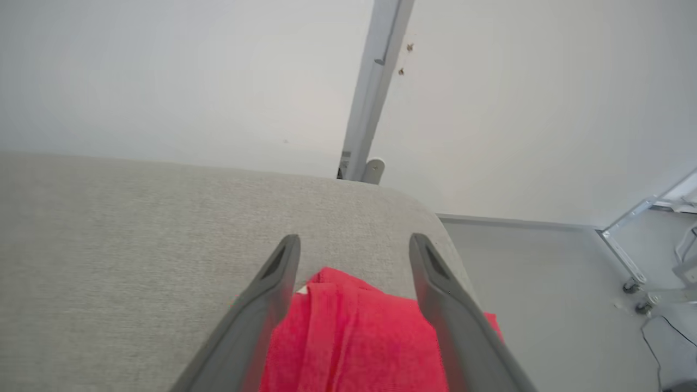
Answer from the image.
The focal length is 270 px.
**Roughly how far is the spot at pixel (506, 91) from the spot at pixel (133, 105) in the actual scene?**
A string stretched from the spot at pixel (506, 91) to the spot at pixel (133, 105) would measure 27 inches.

**what is distance of the spot at pixel (522, 71) to the camera**
Seen from the camera, the spot at pixel (522, 71) lies at a depth of 22 inches.

**I want the one farther from the camera, the spot at pixel (133, 105) or the spot at pixel (235, 353).**
Looking at the spot at pixel (133, 105) and the spot at pixel (235, 353), the one further back is the spot at pixel (133, 105).

**How much farther than the spot at pixel (102, 294) is the spot at pixel (588, 97) from the camera?**
The additional distance from the camera to the spot at pixel (588, 97), beyond the spot at pixel (102, 294), is 16 inches.

**Is the distance from the camera to the spot at pixel (506, 91) smaller than the distance from the camera to the spot at pixel (277, 292)?**
nope

**Roughly how far is the spot at pixel (102, 294) from the spot at pixel (588, 97) in the actual scene?**
The direct distance between the spot at pixel (102, 294) and the spot at pixel (588, 97) works out to 36 inches.

**how far apart the spot at pixel (235, 353) and the spot at pixel (522, 71)**
The distance of the spot at pixel (235, 353) from the spot at pixel (522, 71) is about 27 inches.

